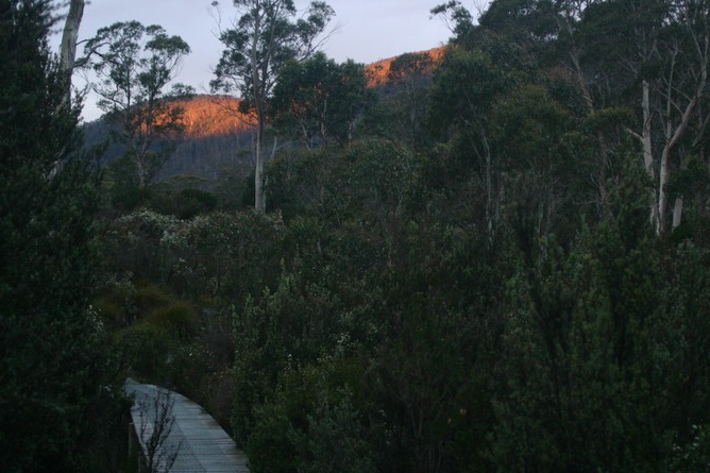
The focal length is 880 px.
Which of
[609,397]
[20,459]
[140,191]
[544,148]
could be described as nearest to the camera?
[609,397]

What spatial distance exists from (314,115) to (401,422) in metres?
32.4

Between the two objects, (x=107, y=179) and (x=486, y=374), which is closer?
(x=486, y=374)

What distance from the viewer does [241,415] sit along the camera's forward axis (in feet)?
38.1

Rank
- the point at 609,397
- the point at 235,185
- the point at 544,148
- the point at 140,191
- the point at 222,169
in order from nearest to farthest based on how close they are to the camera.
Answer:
1. the point at 609,397
2. the point at 544,148
3. the point at 140,191
4. the point at 235,185
5. the point at 222,169

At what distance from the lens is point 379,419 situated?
845 cm

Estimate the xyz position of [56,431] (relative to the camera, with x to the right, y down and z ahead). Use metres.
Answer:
(-2.66, 1.73, 7.94)

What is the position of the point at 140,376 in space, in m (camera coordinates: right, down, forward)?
(-3.94, 2.58, 16.35)

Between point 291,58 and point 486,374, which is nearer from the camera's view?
point 486,374

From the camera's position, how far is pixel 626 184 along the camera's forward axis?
20.7 feet

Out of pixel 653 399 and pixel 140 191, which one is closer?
pixel 653 399

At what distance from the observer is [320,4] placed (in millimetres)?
38999

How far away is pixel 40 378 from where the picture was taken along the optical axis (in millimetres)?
6727

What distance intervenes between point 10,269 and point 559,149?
22.4 m

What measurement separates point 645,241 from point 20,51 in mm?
6151

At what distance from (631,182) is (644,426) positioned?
1.73 metres

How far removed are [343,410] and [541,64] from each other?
26.7 metres

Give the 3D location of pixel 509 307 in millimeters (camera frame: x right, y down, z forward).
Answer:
(1470, 677, 8330)

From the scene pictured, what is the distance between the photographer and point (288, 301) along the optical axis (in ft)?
40.7

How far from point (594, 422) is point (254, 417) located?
6.73 metres

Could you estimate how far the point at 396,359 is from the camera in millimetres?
7299

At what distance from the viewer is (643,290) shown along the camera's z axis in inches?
232

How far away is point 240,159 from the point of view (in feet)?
209
